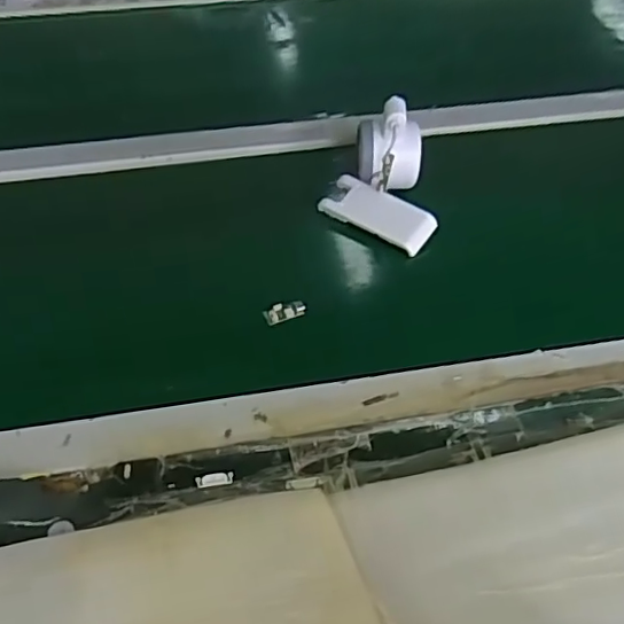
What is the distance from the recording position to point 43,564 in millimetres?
359

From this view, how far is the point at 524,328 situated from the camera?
73.1cm

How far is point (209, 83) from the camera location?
997mm

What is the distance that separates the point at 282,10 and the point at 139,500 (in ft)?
2.525

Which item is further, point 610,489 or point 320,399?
point 320,399

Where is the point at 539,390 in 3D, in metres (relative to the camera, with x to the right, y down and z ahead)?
(0.162, 0.059, 0.459)

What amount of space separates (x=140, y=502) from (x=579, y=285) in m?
0.502

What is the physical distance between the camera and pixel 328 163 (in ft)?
2.296

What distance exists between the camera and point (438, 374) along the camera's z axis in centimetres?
47.4

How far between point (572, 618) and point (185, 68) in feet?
2.852

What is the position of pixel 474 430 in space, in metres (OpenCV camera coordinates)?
(0.112, 0.085, 0.441)

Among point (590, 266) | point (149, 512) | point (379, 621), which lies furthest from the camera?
point (590, 266)

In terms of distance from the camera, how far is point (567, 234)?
2.268 ft

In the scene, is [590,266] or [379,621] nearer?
[379,621]

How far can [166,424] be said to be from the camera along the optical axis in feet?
1.443

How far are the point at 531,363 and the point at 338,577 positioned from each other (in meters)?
0.226

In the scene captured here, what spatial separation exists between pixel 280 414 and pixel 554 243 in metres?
0.400

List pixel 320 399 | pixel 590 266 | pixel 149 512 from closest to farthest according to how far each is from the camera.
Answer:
1. pixel 149 512
2. pixel 320 399
3. pixel 590 266

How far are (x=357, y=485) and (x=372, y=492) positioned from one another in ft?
0.034

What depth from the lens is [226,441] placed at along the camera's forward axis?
43.2 centimetres

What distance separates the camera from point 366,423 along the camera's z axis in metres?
0.443

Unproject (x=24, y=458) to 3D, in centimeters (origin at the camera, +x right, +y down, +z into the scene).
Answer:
(-19.0, 9.9, 41.8)

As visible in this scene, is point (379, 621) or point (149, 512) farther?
point (149, 512)
